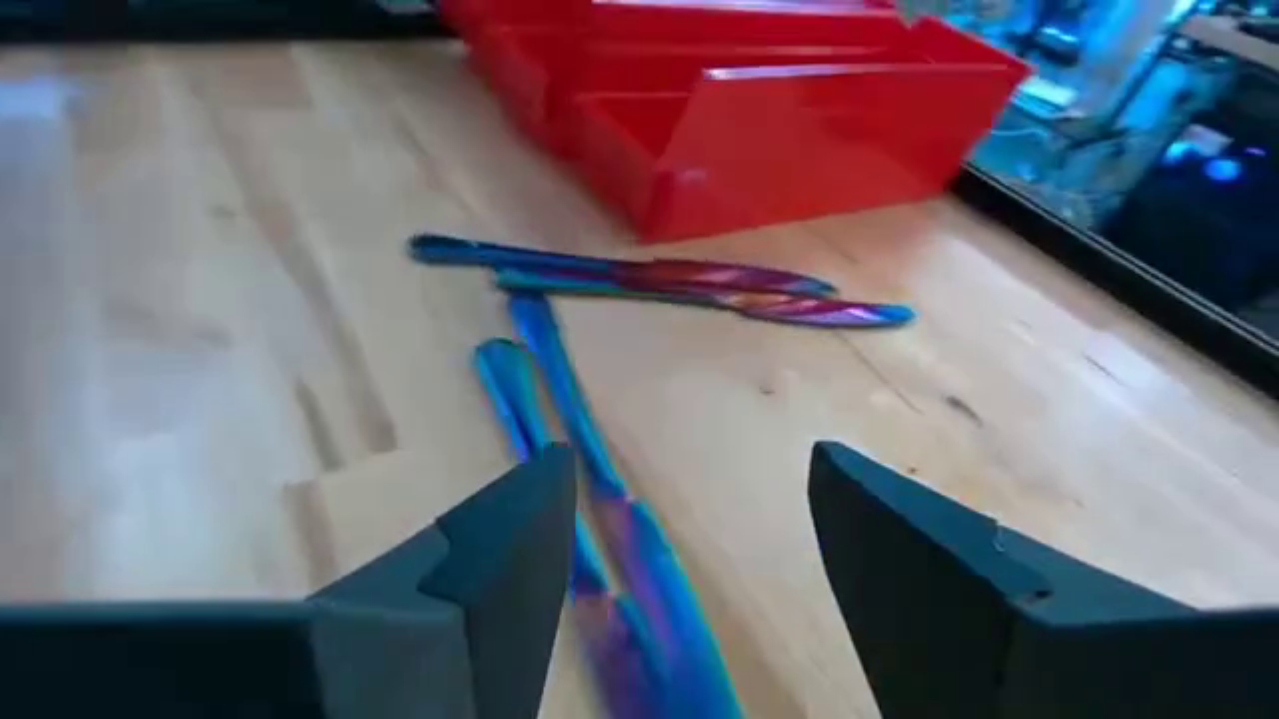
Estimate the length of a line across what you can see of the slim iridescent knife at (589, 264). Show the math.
Physical size: about 23.1 cm
Opposite edges: (408, 247), (835, 289)
Size in the image = sqrt((835 - 408)^2 + (289 - 247)^2) = 429 px
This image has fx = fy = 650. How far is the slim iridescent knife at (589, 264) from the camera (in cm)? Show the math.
Distance from the camera = focal length * physical size / size in the image = 650 * 23.1 / 429 = 35.0 cm
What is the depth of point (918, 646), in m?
0.074
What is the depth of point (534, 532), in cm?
7.6
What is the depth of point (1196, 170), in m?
2.144
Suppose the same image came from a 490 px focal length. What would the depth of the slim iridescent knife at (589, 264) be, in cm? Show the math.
Distance from the camera = focal length * physical size / size in the image = 490 * 23.1 / 429 = 26.4 cm
